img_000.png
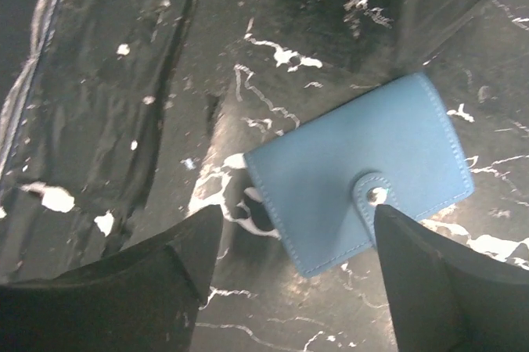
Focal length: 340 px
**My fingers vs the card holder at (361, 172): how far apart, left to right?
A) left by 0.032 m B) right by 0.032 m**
B

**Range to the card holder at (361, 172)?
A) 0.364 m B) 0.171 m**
B

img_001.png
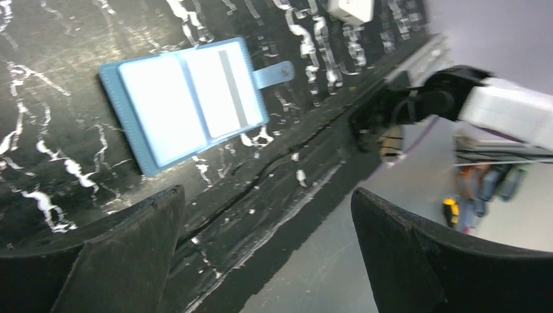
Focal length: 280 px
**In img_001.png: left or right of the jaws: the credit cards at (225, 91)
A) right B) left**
B

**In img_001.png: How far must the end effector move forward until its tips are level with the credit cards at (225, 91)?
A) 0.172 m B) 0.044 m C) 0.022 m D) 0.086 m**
A

